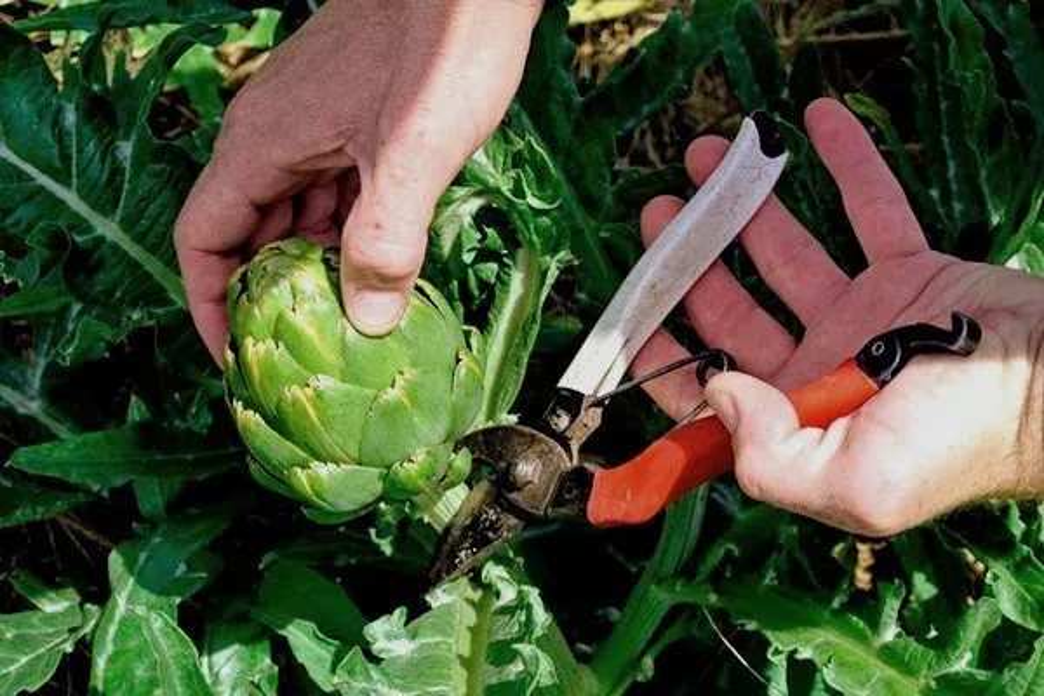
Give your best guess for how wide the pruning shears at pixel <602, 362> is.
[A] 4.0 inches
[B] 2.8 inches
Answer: [B]
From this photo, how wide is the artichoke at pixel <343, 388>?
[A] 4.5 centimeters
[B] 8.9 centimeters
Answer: [B]
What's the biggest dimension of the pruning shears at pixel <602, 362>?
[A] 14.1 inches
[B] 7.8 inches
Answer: [B]
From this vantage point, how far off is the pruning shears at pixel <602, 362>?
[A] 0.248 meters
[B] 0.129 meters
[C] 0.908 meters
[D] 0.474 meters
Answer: [C]
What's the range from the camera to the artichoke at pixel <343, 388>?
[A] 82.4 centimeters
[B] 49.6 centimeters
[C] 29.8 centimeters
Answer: [A]
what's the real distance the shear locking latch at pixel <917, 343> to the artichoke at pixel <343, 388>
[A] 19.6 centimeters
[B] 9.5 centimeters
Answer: [A]
